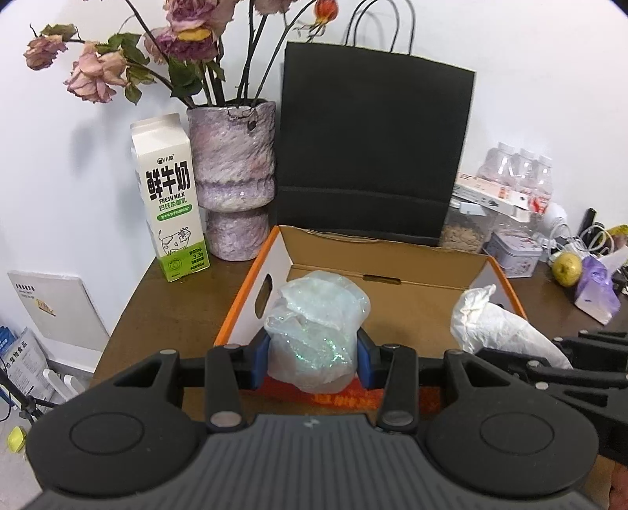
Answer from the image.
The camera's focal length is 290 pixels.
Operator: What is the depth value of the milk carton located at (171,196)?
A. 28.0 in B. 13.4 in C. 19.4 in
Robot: B
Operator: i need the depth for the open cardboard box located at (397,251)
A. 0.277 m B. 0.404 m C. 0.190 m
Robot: B
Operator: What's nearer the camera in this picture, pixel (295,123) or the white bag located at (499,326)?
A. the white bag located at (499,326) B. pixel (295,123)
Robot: A
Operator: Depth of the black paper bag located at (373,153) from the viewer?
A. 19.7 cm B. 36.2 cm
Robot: B
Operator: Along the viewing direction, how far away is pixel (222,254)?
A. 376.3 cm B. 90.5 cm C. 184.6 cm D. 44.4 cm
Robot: D
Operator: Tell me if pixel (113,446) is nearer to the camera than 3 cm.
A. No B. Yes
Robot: A
